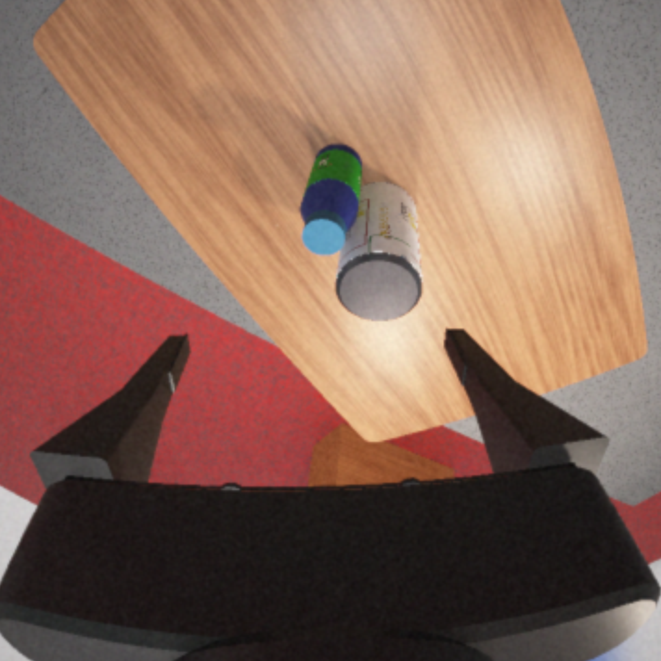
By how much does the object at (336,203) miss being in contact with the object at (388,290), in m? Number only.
0.006
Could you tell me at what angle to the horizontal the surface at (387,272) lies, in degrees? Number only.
1
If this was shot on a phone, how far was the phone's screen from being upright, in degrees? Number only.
46
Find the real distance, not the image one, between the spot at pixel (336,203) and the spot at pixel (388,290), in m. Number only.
0.075
